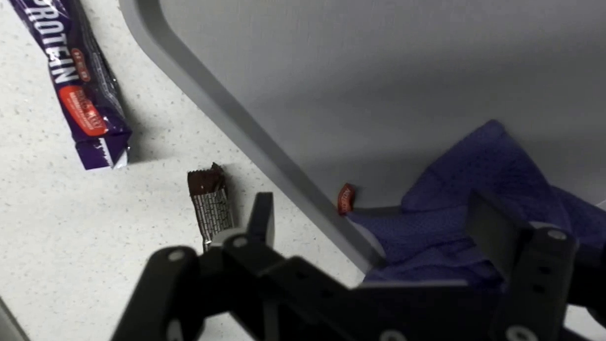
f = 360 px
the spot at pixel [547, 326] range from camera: 7.2 cm.
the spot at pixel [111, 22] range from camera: 24.8 cm.
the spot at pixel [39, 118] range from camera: 27.9 cm.
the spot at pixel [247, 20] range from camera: 24.7 cm.
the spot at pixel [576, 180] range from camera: 31.4 cm.
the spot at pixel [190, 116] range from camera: 28.1 cm.
